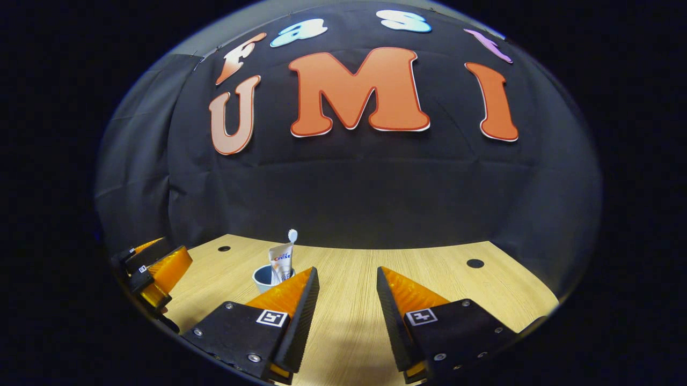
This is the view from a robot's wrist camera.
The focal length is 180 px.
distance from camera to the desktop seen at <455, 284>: 28 cm
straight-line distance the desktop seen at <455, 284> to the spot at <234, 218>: 72 cm
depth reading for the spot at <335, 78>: 31 cm
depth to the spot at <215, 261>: 41 cm
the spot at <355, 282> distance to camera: 35 cm
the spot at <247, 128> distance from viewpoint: 40 cm
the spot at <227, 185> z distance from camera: 49 cm
